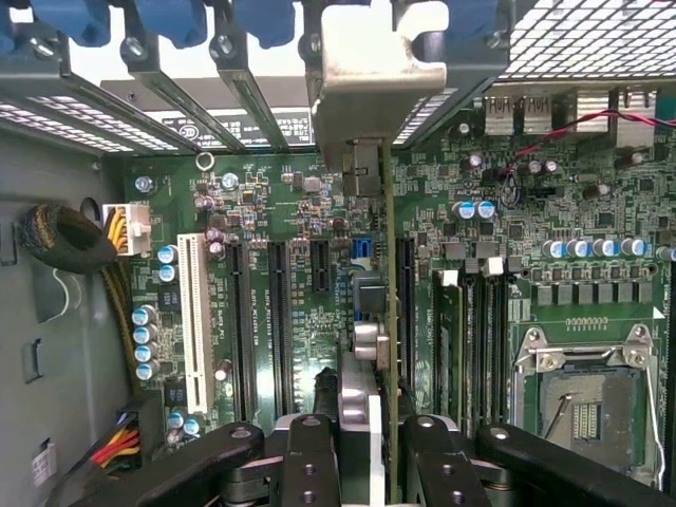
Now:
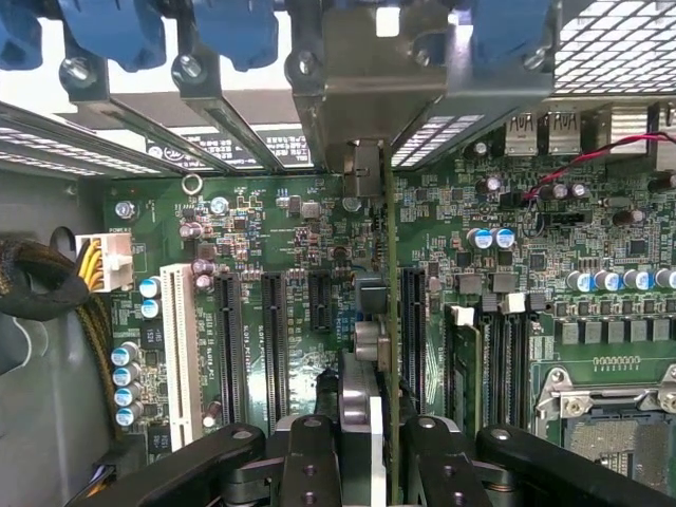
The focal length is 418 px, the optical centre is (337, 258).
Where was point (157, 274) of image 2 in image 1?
[174, 242]
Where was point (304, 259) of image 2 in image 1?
[306, 229]
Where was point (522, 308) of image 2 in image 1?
[500, 271]
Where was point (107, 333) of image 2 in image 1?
[127, 296]
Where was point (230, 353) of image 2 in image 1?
[240, 313]
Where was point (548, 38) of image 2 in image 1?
[504, 24]
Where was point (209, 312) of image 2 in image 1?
[220, 277]
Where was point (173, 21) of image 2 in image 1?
[211, 8]
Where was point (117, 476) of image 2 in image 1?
[139, 423]
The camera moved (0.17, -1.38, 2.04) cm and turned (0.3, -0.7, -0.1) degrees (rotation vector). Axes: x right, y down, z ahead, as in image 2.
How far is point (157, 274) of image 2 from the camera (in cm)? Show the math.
In image 1: (174, 242)
Lens distortion: small
With the camera's turn undone = (174, 242) rotated by (-0.3, 0.7, 0.1) degrees = (180, 244)
Shift in y = 244 - 274 = -30 px
Pixels from centre = 244 - 258 = -14 px
Depth = (focal length × move down - pixels from centre × move ahead) / shift = (418 × (-1.38) - (-14) × 2.04) / (-30) = (-576.84 - (-28.56)) / (-30) = -548.28 / (-30) = 18.3 cm
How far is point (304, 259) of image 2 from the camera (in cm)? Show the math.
In image 1: (306, 229)
Lens distortion: small
With the camera's turn undone = (306, 229) rotated by (-0.3, 0.7, 0.1) degrees = (311, 231)
Shift in y = 231 - 259 = -28 px
Pixels from centre = 231 - 258 = -27 px
Depth = (focal length × move down - pixels from centre × move ahead) / shift = (418 × (-1.38) - (-27) × 2.04) / (-28) = (-576.84 - (-55.08)) / (-28) = -521.76 / (-28) = 18.6 cm
